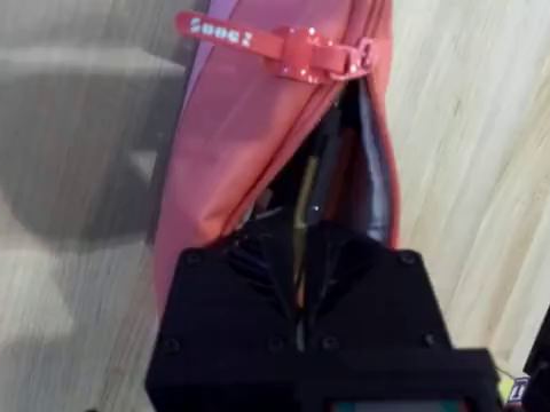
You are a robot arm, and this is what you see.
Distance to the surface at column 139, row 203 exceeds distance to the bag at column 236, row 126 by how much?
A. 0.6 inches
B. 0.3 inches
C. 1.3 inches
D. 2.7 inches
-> C
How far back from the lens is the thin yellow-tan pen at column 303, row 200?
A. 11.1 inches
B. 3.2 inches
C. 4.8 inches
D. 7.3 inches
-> D
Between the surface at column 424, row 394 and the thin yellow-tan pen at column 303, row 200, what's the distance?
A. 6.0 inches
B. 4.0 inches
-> B
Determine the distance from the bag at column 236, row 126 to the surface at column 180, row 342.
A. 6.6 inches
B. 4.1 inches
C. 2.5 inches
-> B
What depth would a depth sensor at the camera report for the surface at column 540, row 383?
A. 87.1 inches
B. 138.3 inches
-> A
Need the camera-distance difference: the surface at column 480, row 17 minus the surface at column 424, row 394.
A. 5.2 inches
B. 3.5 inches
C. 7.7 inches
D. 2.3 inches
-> C
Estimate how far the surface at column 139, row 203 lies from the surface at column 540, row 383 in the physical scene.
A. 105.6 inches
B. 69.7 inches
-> A
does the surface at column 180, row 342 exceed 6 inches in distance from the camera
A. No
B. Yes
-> A
